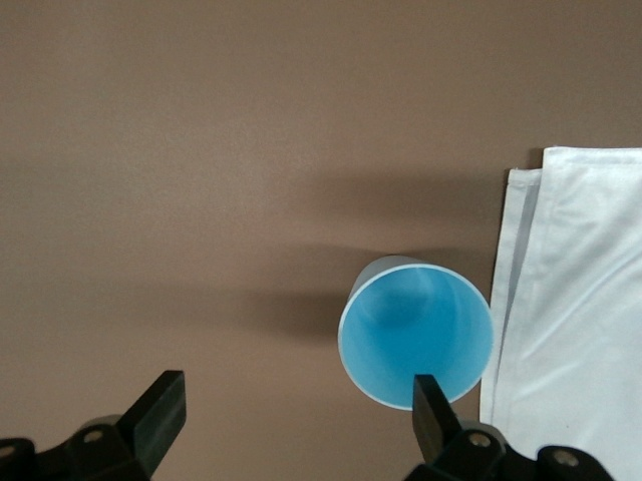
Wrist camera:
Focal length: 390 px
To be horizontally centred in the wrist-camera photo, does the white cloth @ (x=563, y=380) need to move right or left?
Left.
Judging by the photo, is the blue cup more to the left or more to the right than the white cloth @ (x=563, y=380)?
Left.
